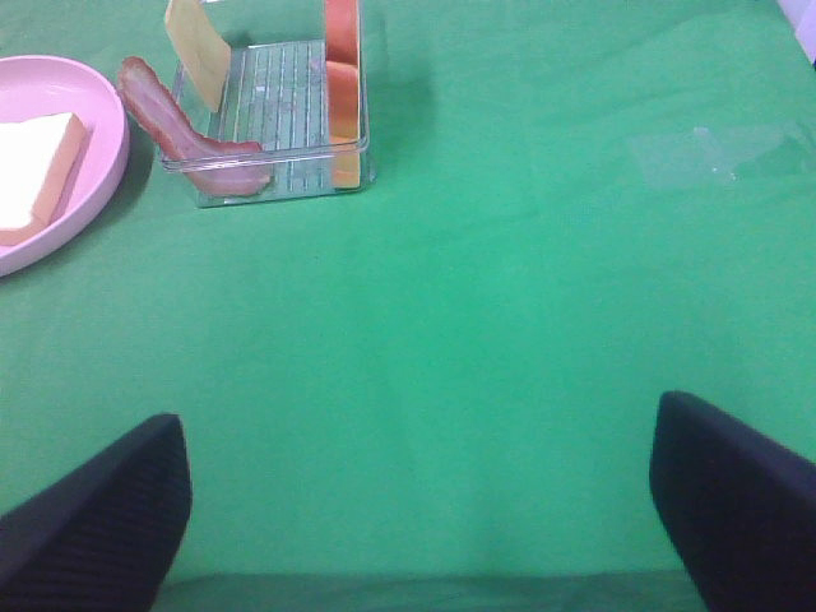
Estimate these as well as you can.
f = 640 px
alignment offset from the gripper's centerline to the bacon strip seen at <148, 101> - 150mm to the left and 36mm up.
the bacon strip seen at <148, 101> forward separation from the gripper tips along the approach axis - 304mm.
